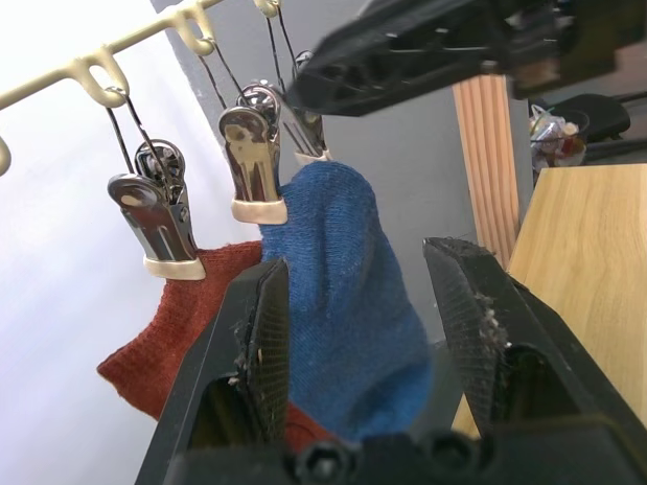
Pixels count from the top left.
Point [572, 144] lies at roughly 1.054 m from the camera.
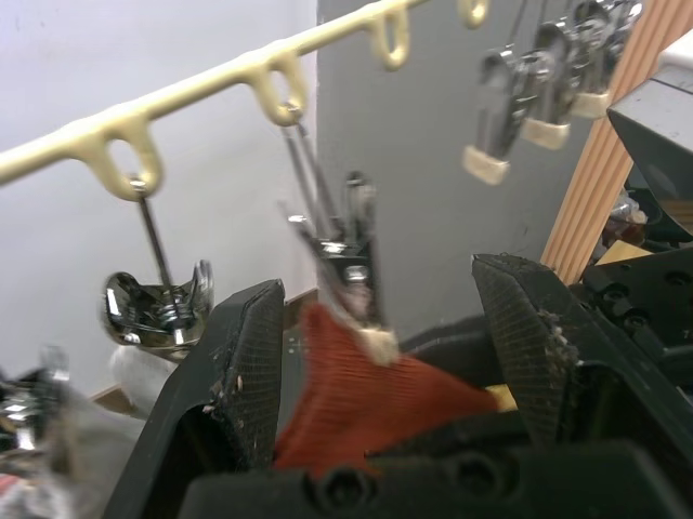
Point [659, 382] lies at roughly 0.062 m from the camera.
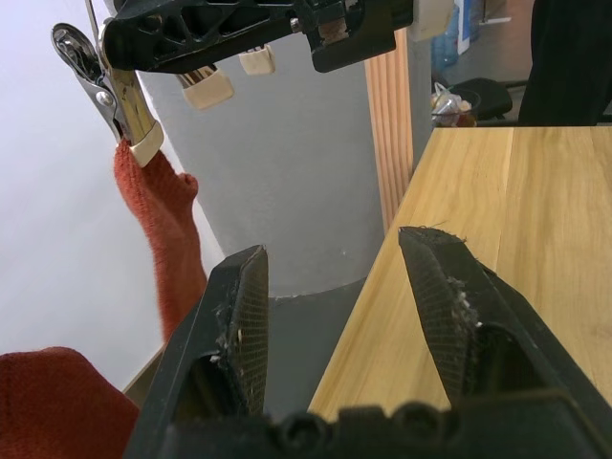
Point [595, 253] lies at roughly 0.294 m from the camera.
